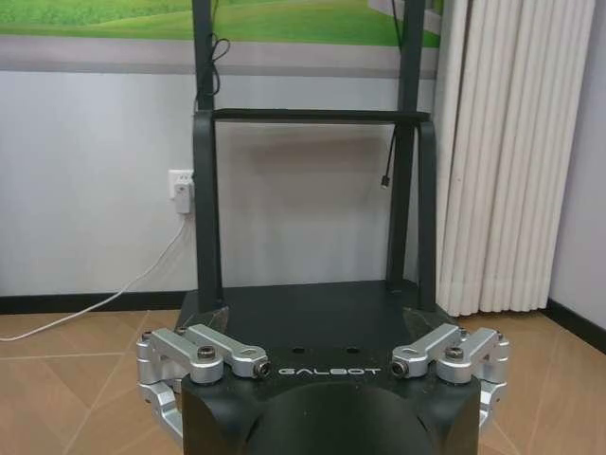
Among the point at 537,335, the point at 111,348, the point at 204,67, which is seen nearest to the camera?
the point at 204,67

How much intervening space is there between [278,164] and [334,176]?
170 mm

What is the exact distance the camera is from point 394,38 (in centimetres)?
102.2

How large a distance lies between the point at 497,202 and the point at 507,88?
29.8cm

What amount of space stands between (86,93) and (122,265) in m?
0.49

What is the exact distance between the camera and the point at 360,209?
1.14 metres

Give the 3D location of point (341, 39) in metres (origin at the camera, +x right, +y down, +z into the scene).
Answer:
(0.120, -0.522, 1.008)

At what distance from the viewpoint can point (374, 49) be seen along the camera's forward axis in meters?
1.02

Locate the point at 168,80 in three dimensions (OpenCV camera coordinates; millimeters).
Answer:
(-347, -402, 989)

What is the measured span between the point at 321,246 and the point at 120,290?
62.7cm

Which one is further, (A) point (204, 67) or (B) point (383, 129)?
(B) point (383, 129)

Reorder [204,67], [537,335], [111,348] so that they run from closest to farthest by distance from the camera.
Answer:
[204,67], [111,348], [537,335]

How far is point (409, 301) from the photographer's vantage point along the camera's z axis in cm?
103.7

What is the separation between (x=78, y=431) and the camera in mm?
694

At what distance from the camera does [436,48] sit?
3.385ft

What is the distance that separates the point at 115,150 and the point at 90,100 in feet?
0.46

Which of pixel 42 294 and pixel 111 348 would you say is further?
pixel 42 294

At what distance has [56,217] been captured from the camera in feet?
3.46

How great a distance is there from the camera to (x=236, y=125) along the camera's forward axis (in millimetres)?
1021

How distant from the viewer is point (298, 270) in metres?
1.17

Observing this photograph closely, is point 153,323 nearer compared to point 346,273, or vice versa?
point 153,323

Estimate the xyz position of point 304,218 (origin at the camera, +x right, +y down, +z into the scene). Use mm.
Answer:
(20, -36, 1129)

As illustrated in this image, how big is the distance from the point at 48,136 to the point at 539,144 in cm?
132.3
